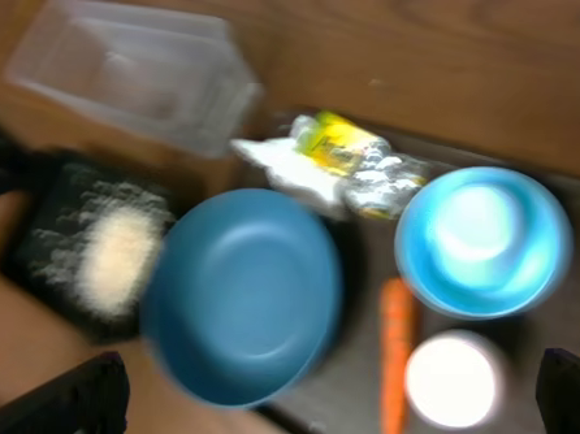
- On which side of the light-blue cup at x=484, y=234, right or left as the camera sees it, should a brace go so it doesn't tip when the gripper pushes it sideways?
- right
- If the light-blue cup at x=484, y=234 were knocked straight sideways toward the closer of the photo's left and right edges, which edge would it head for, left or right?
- right
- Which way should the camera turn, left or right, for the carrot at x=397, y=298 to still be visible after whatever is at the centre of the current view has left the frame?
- right
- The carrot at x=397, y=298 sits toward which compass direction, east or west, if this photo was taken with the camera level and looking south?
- west
